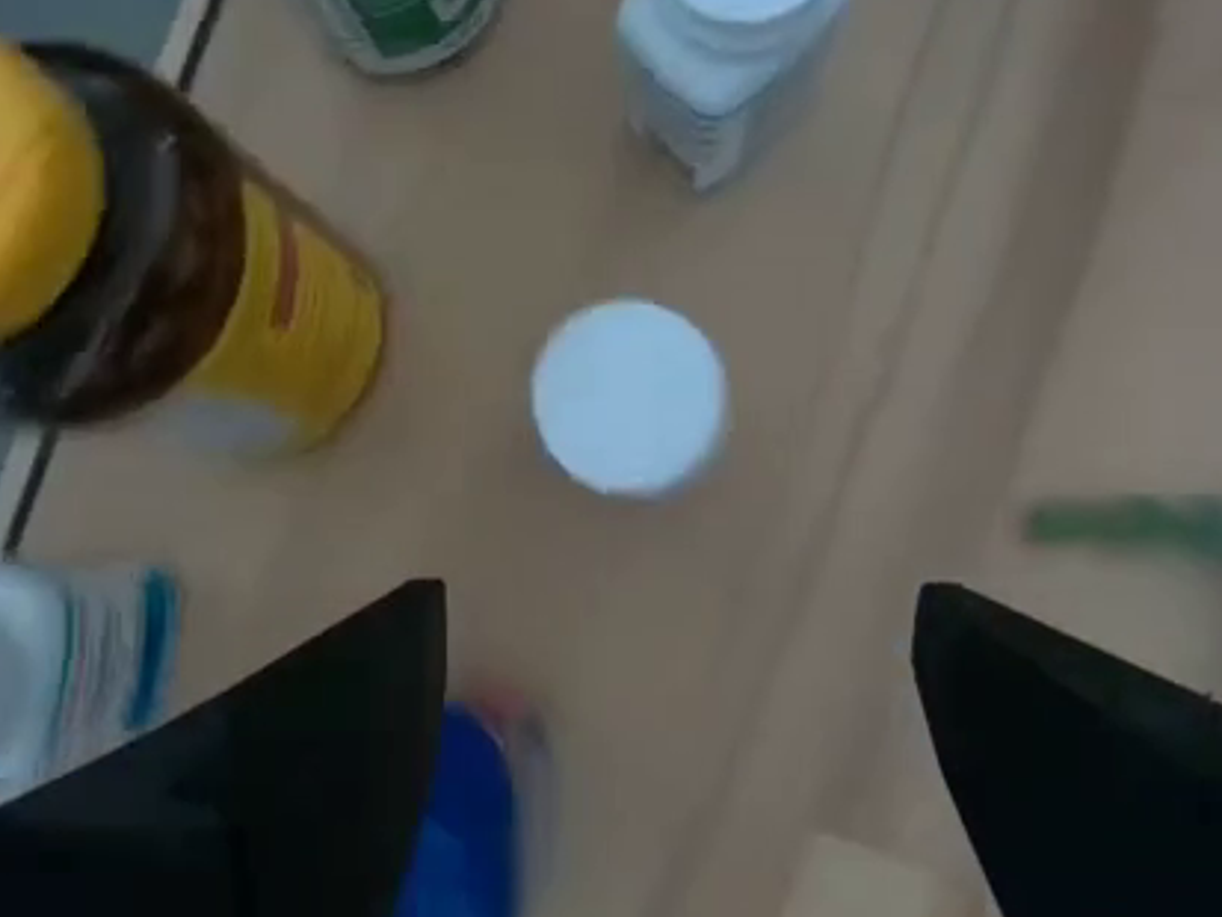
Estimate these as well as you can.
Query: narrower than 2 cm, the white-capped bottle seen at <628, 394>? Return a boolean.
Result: False
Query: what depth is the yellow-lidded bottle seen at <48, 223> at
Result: 13.6 cm
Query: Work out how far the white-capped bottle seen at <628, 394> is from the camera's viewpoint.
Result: 18.6 cm
